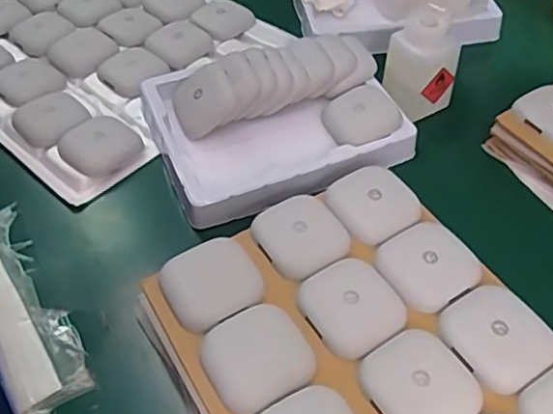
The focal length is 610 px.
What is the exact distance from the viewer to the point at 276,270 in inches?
17.44

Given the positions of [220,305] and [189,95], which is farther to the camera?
[189,95]

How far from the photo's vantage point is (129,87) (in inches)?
24.93

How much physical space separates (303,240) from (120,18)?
40.8 centimetres

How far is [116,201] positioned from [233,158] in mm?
112

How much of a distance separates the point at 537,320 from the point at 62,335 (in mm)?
336

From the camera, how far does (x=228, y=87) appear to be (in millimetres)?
568

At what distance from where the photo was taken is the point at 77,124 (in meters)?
0.580

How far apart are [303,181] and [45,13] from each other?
407 mm

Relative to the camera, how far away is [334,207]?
0.479 meters

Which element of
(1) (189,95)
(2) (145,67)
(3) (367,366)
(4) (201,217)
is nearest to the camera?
(3) (367,366)

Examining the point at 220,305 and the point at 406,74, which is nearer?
the point at 220,305

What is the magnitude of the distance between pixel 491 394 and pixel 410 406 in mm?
53

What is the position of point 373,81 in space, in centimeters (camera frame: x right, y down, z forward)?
(9.6, -12.4, 59.1)

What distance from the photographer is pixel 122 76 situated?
2.098ft

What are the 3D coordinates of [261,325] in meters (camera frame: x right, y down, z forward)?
(-0.010, 0.080, 0.418)

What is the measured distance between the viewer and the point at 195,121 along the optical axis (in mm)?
554

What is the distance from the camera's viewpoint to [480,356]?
401 mm

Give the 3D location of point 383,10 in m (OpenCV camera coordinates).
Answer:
(0.125, -0.231, 0.696)

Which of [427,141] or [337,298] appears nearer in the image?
[337,298]

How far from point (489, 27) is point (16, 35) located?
1.792ft

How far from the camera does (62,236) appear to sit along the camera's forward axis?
20.76 inches

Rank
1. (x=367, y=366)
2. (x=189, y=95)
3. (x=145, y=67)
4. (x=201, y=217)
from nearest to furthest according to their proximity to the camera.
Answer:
(x=367, y=366)
(x=201, y=217)
(x=189, y=95)
(x=145, y=67)
